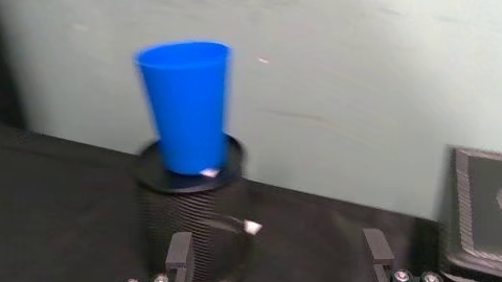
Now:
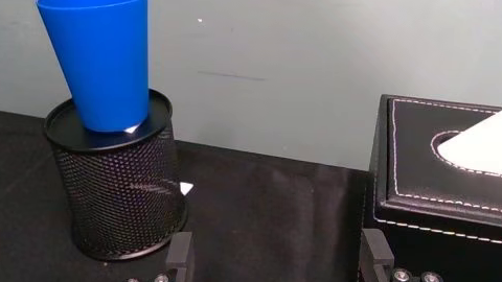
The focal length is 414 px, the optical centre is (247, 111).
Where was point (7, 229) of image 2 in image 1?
[90, 255]
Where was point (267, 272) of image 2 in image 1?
out of view
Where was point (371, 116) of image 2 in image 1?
[434, 159]
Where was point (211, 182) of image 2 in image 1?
[275, 222]
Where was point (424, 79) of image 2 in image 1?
[490, 125]
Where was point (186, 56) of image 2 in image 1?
[248, 94]
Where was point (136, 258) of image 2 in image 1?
out of view
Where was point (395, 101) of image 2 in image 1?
[465, 155]
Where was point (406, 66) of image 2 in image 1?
[471, 110]
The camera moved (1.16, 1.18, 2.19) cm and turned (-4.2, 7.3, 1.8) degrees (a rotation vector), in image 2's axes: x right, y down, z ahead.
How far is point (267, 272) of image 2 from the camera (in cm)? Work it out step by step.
In image 1: out of view, so can't triangulate
Depth ≈ 27.9 cm
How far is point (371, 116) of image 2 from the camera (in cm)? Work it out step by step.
In image 1: (434, 159)
Lens distortion: small
Without the rotation = (434, 159) rotated by (4.2, -7.3, -1.8) degrees = (374, 122)
Parallax in y = 122 − 116 = 6 px, too small to triangulate
Depth ≈ 64.3 cm
